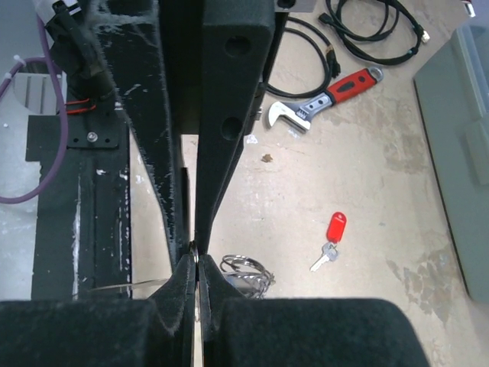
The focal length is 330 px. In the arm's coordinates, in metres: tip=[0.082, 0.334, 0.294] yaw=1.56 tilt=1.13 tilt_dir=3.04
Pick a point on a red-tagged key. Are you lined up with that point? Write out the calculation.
Red-tagged key: at (338, 219)
Where the gripper would land if lowered straight down: (153, 302)
Gap right in the picture ≈ 0.262 m
Gap up in the picture ≈ 0.115 m
Picture right, in the arm's axes = (cos(yaw), sin(yaw)) = (cos(1.56), sin(1.56)) = (0.011, 1.000)
Picture up, in the arm's axes = (-sin(yaw), cos(yaw)) = (-1.000, 0.011)
Move = gap right · picture right + gap up · picture up = 0.262 · (0.011, 1.000) + 0.115 · (-1.000, 0.011) = (-0.112, 0.263) m
New position = tip + move = (0.082, 0.334) + (-0.112, 0.263) = (-0.030, 0.597) m
Length of the move = √((-0.112)² + 0.263²) = 0.286 m
Lined up (within 0.02 m)? 0.286 ≥ 0.02, so no
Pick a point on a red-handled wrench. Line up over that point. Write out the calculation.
Red-handled wrench: at (300, 111)
Where the gripper would land if lowered straight down: (153, 302)
Gap right in the picture ≈ 0.213 m
Gap up in the picture ≈ 0.283 m
Picture right, in the arm's axes = (cos(yaw), sin(yaw)) = (cos(1.56), sin(1.56)) = (0.011, 1.000)
Picture up, in the arm's axes = (-sin(yaw), cos(yaw)) = (-1.000, 0.011)
Move = gap right · picture right + gap up · picture up = 0.213 · (0.011, 1.000) + 0.283 · (-1.000, 0.011) = (-0.281, 0.216) m
New position = tip + move = (0.082, 0.334) + (-0.281, 0.216) = (-0.199, 0.550) m
Length of the move = √((-0.281)² + 0.216²) = 0.354 m
Lined up already (within 0.02 m)? 0.354 ≥ 0.02, so no
